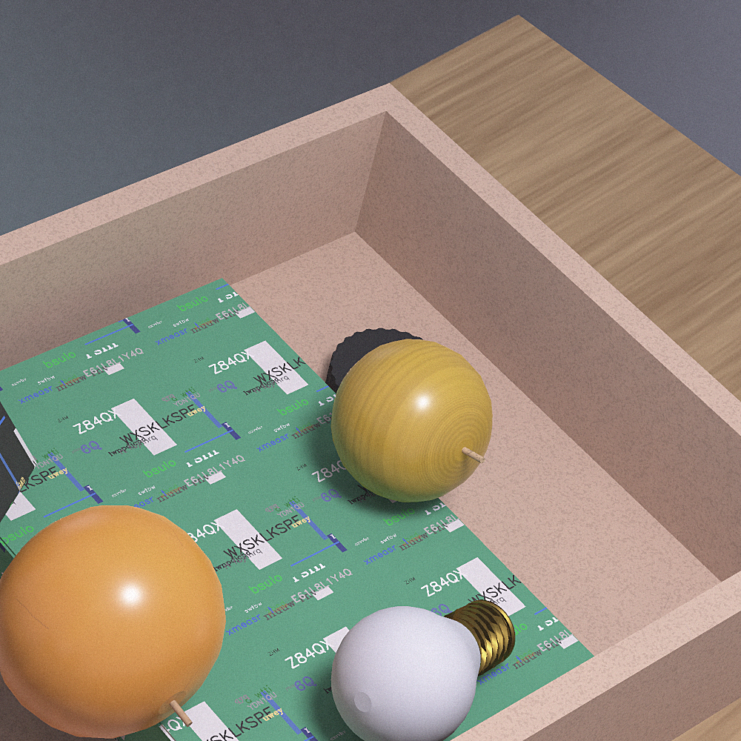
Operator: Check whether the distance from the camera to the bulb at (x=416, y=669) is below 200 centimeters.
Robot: yes
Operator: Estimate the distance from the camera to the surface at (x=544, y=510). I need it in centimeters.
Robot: 113.8 centimeters
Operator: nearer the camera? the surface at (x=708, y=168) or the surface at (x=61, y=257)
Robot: the surface at (x=61, y=257)
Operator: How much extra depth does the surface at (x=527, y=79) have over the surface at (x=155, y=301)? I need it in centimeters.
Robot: 18.1 centimeters
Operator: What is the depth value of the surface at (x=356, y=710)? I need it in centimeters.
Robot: 96.4 centimeters
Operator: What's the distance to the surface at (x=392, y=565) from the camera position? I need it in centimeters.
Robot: 105.6 centimeters
